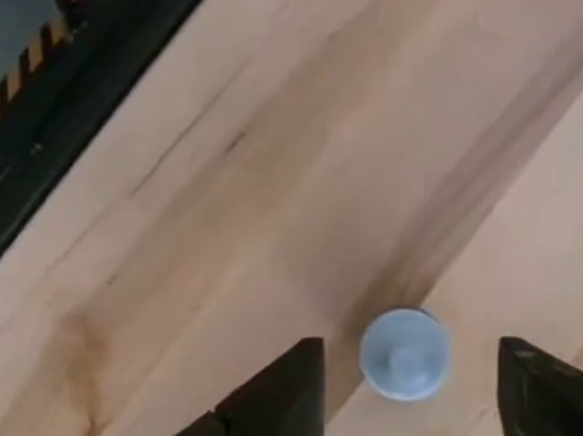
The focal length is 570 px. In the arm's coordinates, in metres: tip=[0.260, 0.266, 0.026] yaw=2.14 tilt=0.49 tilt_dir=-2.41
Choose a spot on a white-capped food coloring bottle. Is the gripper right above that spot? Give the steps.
White-capped food coloring bottle: at (403, 354)
Where the gripper would land: (416, 360)
Gap right in the image ≈ -0.003 m
Gap up in the image ≈ 0.001 m
Image right, in the arm's axes = (cos(yaw), sin(yaw)) = (cos(2.14), sin(2.14)) = (-0.539, 0.842)
Image up, in the arm's axes = (-sin(yaw), cos(yaw)) = (-0.842, -0.539)
Move = gap right * image right + gap up * image up = -0.003 * (-0.539, 0.842) + 0.001 * (-0.842, -0.539) = (0.001, -0.003) m
New position = tip + move = (0.260, 0.266) + (0.001, -0.003) = (0.261, 0.263) m
Distance to move = sqrt(0.001^2 + (-0.003)^2) = 0.003 m
Lined up (within 0.02 m)? 0.003 < 0.02, so yes
